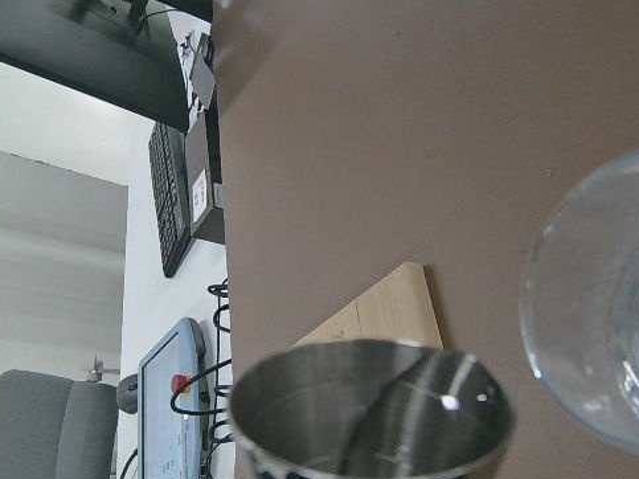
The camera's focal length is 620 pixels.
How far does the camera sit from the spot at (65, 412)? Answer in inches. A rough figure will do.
approximately 84 inches

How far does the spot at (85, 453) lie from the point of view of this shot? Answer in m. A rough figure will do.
approximately 2.07 metres

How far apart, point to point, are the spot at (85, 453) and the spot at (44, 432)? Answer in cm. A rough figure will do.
approximately 16 centimetres

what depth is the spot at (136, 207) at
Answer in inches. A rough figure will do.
approximately 60 inches

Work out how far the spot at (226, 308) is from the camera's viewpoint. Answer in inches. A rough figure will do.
approximately 33 inches

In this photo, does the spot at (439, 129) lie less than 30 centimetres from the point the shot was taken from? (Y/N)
N

